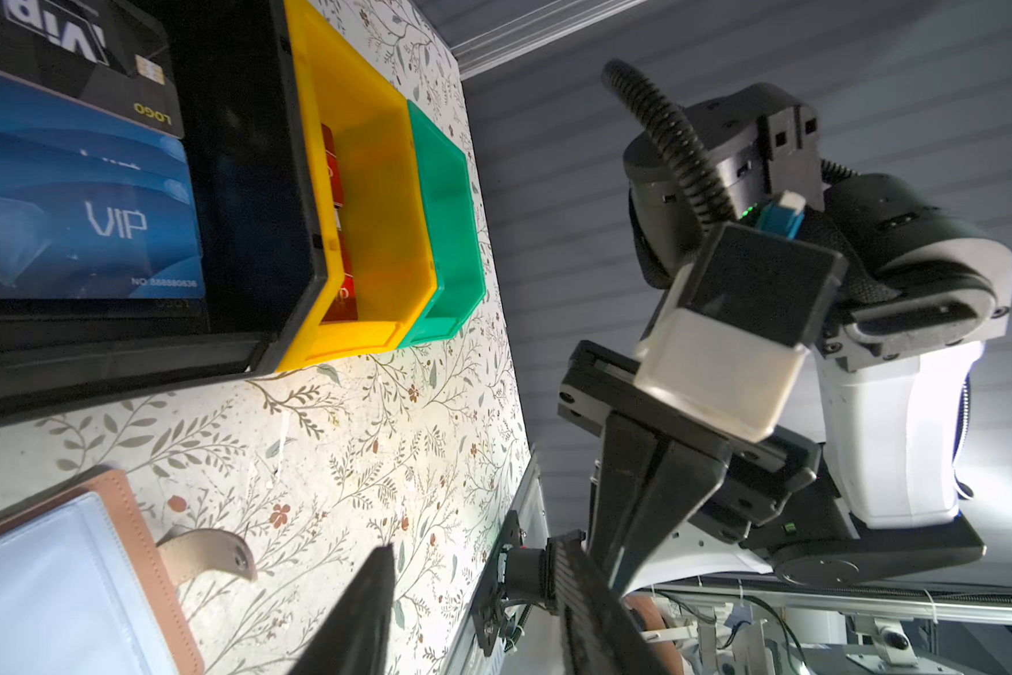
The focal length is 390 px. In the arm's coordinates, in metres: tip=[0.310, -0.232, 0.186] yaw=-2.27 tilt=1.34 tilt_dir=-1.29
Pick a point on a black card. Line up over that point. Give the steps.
Black card: pixel (96, 77)
Going straight down, the gripper lands at: (93, 560)
Gap right in the image ≈ -0.073 m
Gap up in the image ≈ 0.168 m
Image right, in the arm's axes = (cos(yaw), sin(yaw)) = (cos(-2.27), sin(-2.27)) = (-0.644, -0.765)
Image up, in the arm's axes = (-sin(yaw), cos(yaw)) = (0.765, -0.644)
Move = gap right * image right + gap up * image up = -0.073 * (-0.644, -0.765) + 0.168 * (0.765, -0.644) = (0.176, -0.052) m
New position = tip + move = (0.310, -0.232) + (0.176, -0.052) = (0.486, -0.284) m
Length of the move = sqrt(0.176^2 + (-0.052)^2) = 0.184 m
Lined up before moving (within 0.02 m)? 0.184 >= 0.02, so no
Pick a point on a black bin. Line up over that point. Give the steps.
Black bin: pixel (257, 178)
Going straight down, the gripper lands at: (93, 560)
Gap right in the image ≈ -0.018 m (as if seen from straight overhead; perspective puts the point's pixel right of the landing spot)
Gap up in the image ≈ 0.158 m
Image right, in the arm's axes = (cos(yaw), sin(yaw)) = (cos(-2.27), sin(-2.27)) = (-0.644, -0.765)
Image up, in the arm's axes = (-sin(yaw), cos(yaw)) = (0.765, -0.644)
Move = gap right * image right + gap up * image up = -0.018 * (-0.644, -0.765) + 0.158 * (0.765, -0.644) = (0.132, -0.088) m
New position = tip + move = (0.310, -0.232) + (0.132, -0.088) = (0.442, -0.320) m
Length of the move = sqrt(0.132^2 + (-0.088)^2) = 0.159 m
Lined up before moving (within 0.02 m)? 0.159 >= 0.02, so no
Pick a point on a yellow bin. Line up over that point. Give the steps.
Yellow bin: pixel (365, 178)
Going straight down, the gripper lands at: (93, 560)
Gap right in the image ≈ 0.063 m
Gap up in the image ≈ 0.246 m
Image right, in the arm's axes = (cos(yaw), sin(yaw)) = (cos(-2.27), sin(-2.27)) = (-0.644, -0.765)
Image up, in the arm's axes = (-sin(yaw), cos(yaw)) = (0.765, -0.644)
Move = gap right * image right + gap up * image up = 0.063 * (-0.644, -0.765) + 0.246 * (0.765, -0.644) = (0.148, -0.207) m
New position = tip + move = (0.310, -0.232) + (0.148, -0.207) = (0.458, -0.439) m
Length of the move = sqrt(0.148^2 + (-0.207)^2) = 0.254 m
Lined up before moving (within 0.02 m)? 0.254 >= 0.02, so no
